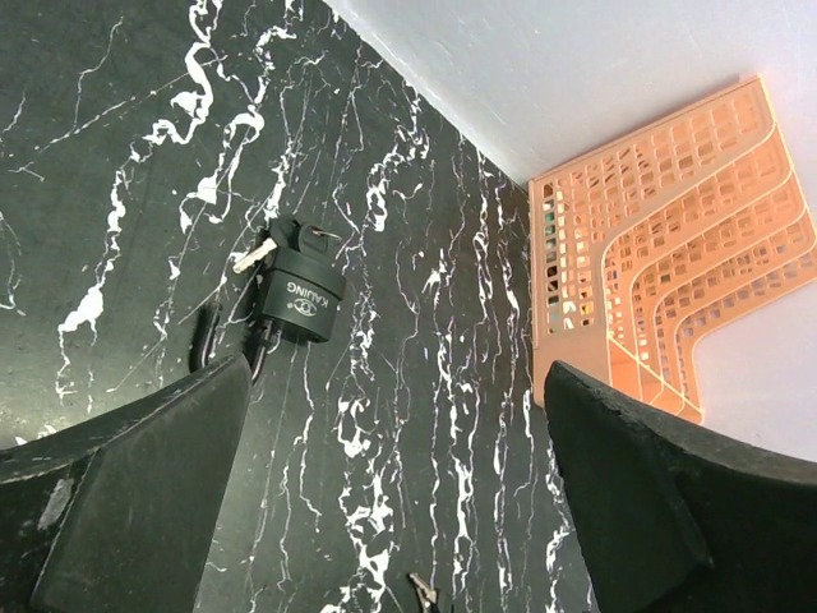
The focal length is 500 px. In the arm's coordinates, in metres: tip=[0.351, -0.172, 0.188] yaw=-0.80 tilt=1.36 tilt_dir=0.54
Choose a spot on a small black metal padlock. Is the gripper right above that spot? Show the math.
Small black metal padlock: at (304, 300)
Where the gripper would land: (151, 432)
Gap right in the picture ≈ 0.069 m
Gap up in the picture ≈ 0.089 m
Picture right, in the arm's axes = (cos(yaw), sin(yaw)) = (cos(-0.80), sin(-0.80)) = (0.697, -0.717)
Picture up, in the arm's axes = (-sin(yaw), cos(yaw)) = (0.717, 0.697)
Move = gap right · picture right + gap up · picture up = 0.069 · (0.697, -0.717) + 0.089 · (0.717, 0.697) = (0.112, 0.013) m
Goal = tip + move = (0.351, -0.172) + (0.112, 0.013) = (0.463, -0.159) m
Length of the move = √(0.112² + 0.013²) = 0.113 m
Lined up (within 0.02 m)? 0.113 ≥ 0.02, so no
